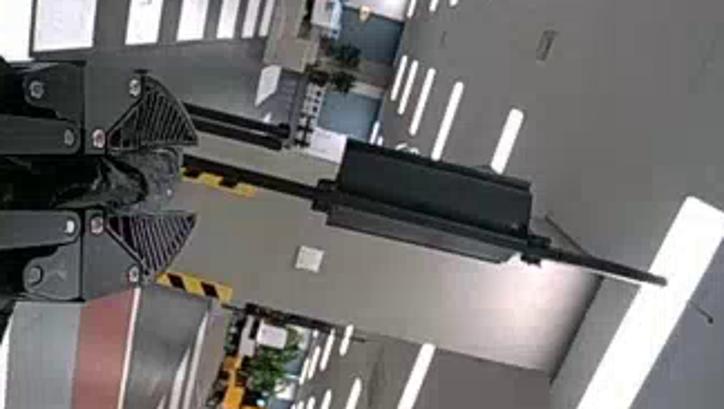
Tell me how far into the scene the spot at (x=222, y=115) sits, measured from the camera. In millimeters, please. The spot at (x=222, y=115) sits about 2653 mm away.
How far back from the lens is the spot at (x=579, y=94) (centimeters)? Looks like 332.3 cm.
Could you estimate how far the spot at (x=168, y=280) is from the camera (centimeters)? Estimated at 255.1 cm.
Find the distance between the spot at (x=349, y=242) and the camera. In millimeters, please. 2492 mm or so.
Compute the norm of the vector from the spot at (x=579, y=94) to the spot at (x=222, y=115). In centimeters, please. Estimated: 238.2 cm.
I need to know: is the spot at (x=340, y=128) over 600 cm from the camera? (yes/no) yes
